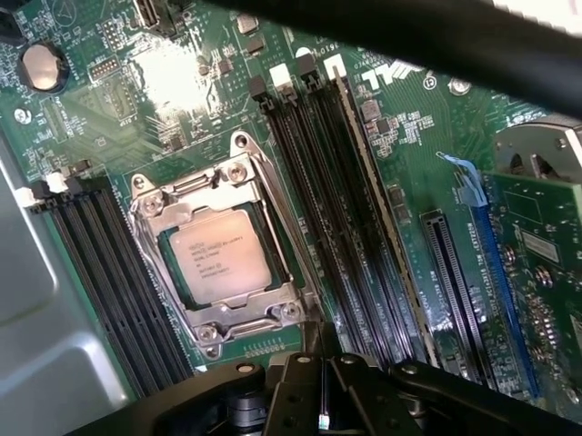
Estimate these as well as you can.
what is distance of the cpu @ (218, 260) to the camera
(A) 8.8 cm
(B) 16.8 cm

B

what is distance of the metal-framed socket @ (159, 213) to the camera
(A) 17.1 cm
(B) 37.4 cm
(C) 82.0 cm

A

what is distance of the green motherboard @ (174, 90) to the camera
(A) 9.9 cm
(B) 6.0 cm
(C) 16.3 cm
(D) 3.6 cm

C

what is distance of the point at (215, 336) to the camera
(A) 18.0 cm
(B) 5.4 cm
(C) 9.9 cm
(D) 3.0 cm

A

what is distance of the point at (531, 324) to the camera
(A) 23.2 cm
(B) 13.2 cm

B

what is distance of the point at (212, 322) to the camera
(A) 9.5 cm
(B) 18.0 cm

B

